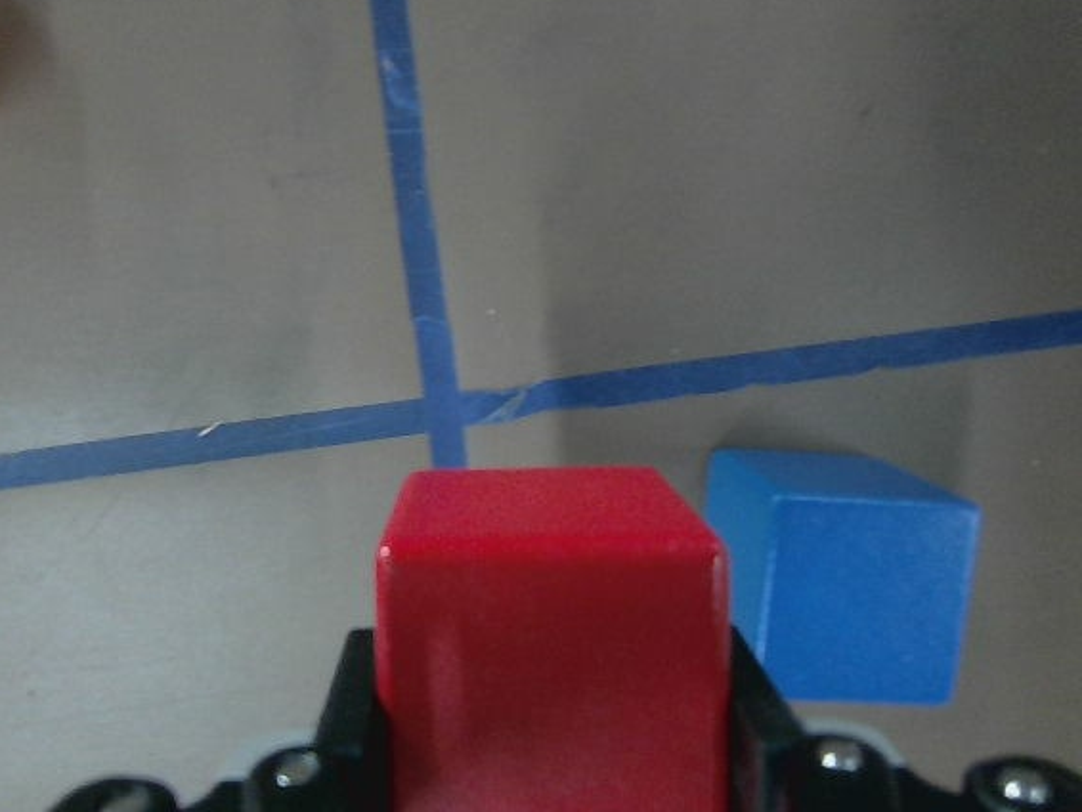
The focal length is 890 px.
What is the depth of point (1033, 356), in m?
0.247
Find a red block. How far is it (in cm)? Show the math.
Location: (553, 600)
Edge pixels: (377, 640), (727, 640)
Span in the image = 727 − 377 = 350 px
True span ≈ 5.0 cm
Depth = focal length × true span ÷ span in the image = 890 × 5.0 ÷ 350 = 12.7 cm
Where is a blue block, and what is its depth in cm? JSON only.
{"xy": [849, 553], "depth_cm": 20.0}
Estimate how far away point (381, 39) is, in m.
0.233
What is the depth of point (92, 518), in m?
0.244
